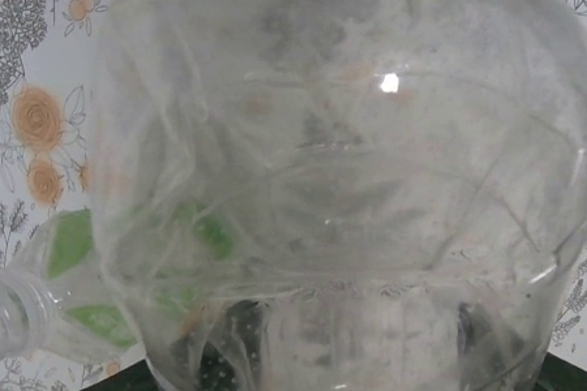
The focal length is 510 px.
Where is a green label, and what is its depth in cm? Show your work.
Location: (73, 235)
Opposite edges: (52, 240), (91, 249)
Size in pixels = sqrt((91 - 52)**2 + (249 - 240)**2) = 40 px
True size ~ 1.7 cm
Distance from the camera = focal length * true size / size in pixels = 510 * 1.7 / 40 = 21.7 cm
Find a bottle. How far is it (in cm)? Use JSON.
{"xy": [368, 108], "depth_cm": 28.8}
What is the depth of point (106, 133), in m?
0.323
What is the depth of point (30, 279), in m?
0.189
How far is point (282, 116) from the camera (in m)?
0.292
